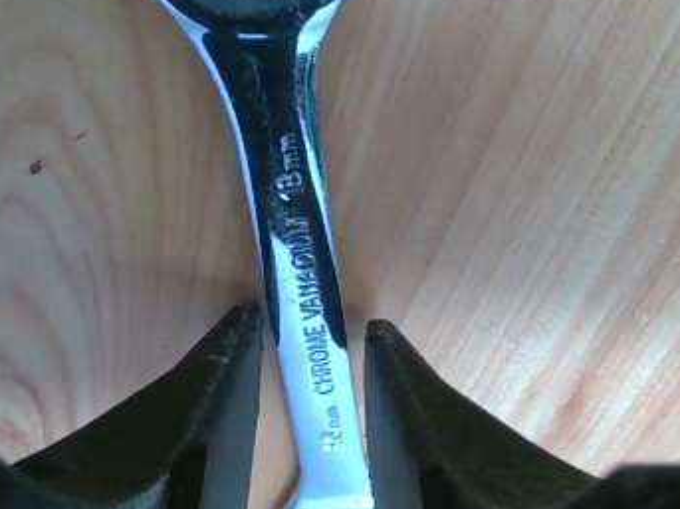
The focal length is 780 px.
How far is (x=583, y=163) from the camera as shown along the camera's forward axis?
0.142m

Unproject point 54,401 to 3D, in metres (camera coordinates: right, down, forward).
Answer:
(-0.057, 0.029, 0.153)

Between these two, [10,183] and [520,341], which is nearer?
[10,183]

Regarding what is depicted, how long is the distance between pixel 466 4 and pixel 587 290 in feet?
0.223

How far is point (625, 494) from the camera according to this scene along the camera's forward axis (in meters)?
0.034

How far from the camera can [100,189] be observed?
129 millimetres

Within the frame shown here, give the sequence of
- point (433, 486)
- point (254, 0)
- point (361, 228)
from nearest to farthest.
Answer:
1. point (433, 486)
2. point (254, 0)
3. point (361, 228)

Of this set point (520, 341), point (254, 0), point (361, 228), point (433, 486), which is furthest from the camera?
point (520, 341)

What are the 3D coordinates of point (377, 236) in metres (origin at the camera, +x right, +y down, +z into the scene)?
(0.007, -0.003, 0.144)

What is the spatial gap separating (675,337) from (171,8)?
0.128 meters

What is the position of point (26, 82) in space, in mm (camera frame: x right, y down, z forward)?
(-48, -26, 116)

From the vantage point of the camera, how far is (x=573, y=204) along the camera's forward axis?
14.7 cm

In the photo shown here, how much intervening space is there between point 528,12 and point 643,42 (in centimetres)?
2.2

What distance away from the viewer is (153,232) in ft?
0.443

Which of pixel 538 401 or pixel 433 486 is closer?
pixel 433 486

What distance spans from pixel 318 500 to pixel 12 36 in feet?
0.373

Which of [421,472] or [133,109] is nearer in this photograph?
[421,472]

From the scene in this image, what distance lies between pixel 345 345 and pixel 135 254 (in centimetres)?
4.3

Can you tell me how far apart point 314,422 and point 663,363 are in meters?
0.081

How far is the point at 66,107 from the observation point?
0.119m

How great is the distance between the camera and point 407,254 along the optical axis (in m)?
0.147

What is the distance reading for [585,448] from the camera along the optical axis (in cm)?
18.9

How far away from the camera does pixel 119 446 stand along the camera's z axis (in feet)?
0.267
